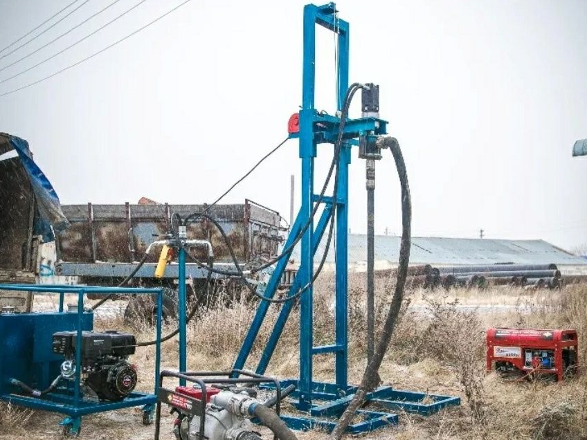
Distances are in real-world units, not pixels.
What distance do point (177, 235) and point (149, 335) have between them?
461cm

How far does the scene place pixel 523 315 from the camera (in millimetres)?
12036

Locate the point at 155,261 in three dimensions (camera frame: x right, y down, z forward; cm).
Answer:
(-247, 74, 1202)

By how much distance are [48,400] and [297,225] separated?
258cm

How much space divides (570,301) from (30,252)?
30.2ft

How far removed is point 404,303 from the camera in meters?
9.61

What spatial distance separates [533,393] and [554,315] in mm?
5495

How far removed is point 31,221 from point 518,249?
50766 mm

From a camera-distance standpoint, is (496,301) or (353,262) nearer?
(496,301)

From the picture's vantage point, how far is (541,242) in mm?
59847

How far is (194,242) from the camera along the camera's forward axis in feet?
20.5

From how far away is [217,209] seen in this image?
11.9 meters

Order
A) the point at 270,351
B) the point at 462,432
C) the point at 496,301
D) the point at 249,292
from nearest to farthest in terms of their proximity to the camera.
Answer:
the point at 462,432
the point at 270,351
the point at 249,292
the point at 496,301

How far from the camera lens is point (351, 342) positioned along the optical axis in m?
9.26

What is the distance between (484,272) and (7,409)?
81.4 ft

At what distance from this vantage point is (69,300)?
21200 millimetres

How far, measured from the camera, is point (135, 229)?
40.5 ft

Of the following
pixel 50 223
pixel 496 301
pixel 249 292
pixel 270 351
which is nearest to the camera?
pixel 270 351

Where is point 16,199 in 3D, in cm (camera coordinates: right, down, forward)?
(-371, -27, 907)

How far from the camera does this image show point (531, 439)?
4.73 metres

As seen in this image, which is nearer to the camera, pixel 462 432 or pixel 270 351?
pixel 462 432

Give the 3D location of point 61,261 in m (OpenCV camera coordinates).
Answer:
(-4.36, 0.78, 12.69)

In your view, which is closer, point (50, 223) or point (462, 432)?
point (462, 432)
